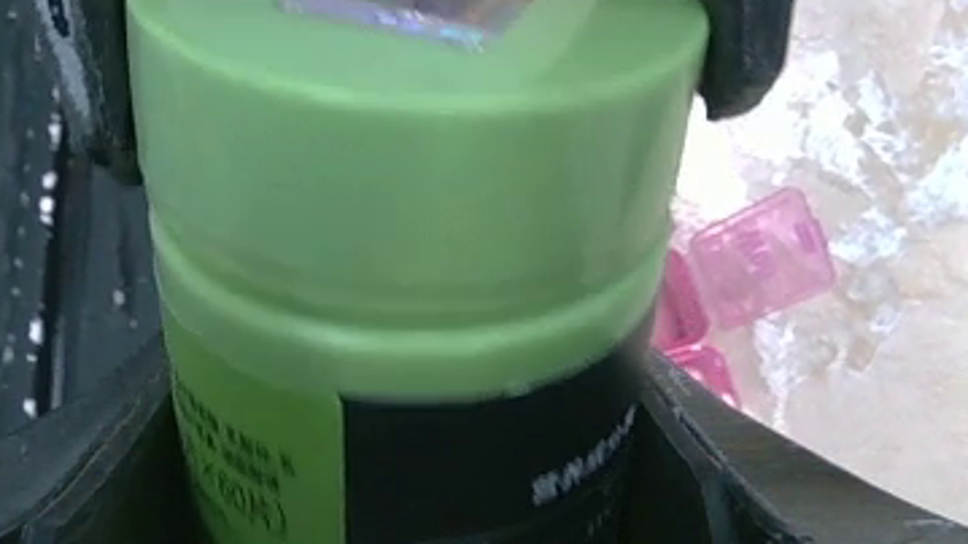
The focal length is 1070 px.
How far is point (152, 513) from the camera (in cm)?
10.2
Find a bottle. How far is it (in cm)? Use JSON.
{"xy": [411, 103], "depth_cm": 7.9}
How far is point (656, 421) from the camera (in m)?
0.11
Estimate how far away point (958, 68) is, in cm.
32.2
